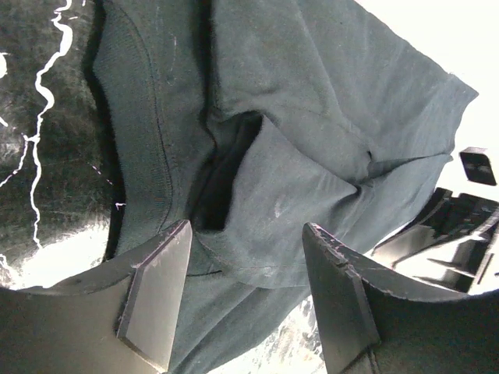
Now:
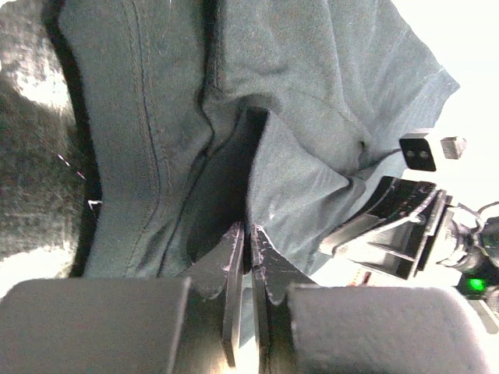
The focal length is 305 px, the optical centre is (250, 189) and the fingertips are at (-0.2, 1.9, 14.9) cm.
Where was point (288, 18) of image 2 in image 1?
[274, 47]
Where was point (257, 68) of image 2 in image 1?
[249, 90]
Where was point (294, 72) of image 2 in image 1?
[286, 91]
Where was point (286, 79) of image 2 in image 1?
[278, 97]
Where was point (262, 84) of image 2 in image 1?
[255, 102]
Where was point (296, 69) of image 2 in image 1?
[288, 88]
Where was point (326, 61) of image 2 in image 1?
[316, 79]
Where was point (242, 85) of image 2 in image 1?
[237, 104]
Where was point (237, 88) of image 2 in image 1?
[233, 107]
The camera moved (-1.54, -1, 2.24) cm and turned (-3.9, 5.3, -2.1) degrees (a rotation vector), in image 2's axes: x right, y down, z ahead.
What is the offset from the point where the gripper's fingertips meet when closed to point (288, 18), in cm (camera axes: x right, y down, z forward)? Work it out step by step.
Same point in image 1: (274, 47)
Lens distortion: small
With the camera's turn undone = (274, 47) rotated by (3.9, -5.3, 2.1) degrees = (252, 22)
Disparity in x = 252 - 288 = -36 px
Pixels from centre = 252 - 250 = 2 px
Depth = (focal length * move right - pixels from centre * move ahead) / disparity = (305 * (-1.54) - 2 * 2.24) / (-36) = (-469.7 - 4.48) / (-36) = -474.18 / (-36) = 13.2 cm
Right of the camera = (x - centre x) * depth / focal length = (288 - 250) * 13.2 / 305 = 1.6 cm
Down from the camera = (y - centre y) * depth / focal length = (18 - 189) * 13.2 / 305 = -7.4 cm
Offset = (right, down, depth) - fingertips = (1.6, -7.4, 13.2) - (-0.2, 1.9, 14.9) = (1.8, -9.3, -1.7) cm
Is that point where the fingertips would close? no
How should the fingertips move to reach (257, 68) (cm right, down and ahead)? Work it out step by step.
Same point in image 1: (249, 90)
Lens distortion: small
With the camera's turn undone = (249, 90) rotated by (3.9, -5.3, 2.1) degrees = (224, 66)
Disparity in x = 224 - 257 = -33 px
Pixels from centre = 224 - 250 = -26 px
Depth = (focal length * move right - pixels from centre * move ahead) / disparity = (305 * (-1.54) - (-26) * 2.24) / (-33) = (-469.7 - (-58.24)) / (-33) = -411.46 / (-33) = 12.5 cm
Right of the camera = (x - centre x) * depth / focal length = (257 - 250) * 12.5 / 305 = 0.3 cm
Down from the camera = (y - centre y) * depth / focal length = (68 - 189) * 12.5 / 305 = -5.0 cm
Offset = (right, down, depth) - fingertips = (0.3, -5.0, 12.5) - (-0.2, 1.9, 14.9) = (0.5, -6.9, -2.4) cm
Is that point where the fingertips would close? no
